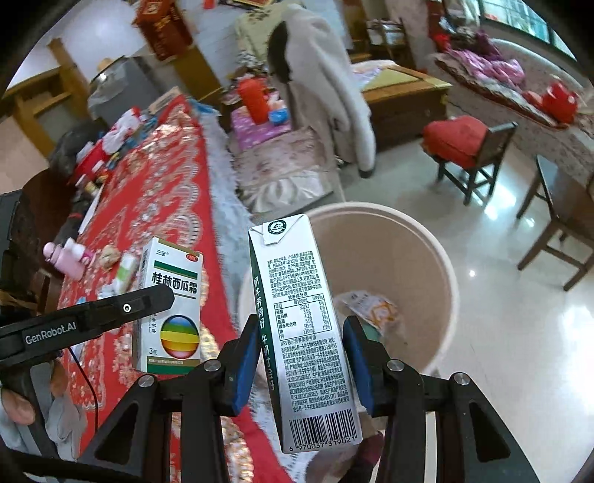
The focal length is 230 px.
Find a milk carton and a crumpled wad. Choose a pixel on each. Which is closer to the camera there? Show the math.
Milk carton: at (300, 327), depth: about 9.6 cm
Crumpled wad: at (110, 255), depth: about 36.5 cm
Compare the depths: 9.6 < 36.5
Answer: milk carton
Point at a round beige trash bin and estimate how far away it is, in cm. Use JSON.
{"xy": [438, 260], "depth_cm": 23.5}
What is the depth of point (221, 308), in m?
0.263
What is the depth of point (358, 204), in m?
0.302
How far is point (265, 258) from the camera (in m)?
0.113
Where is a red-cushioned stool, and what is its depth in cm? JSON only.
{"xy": [460, 145], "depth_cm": 74.0}
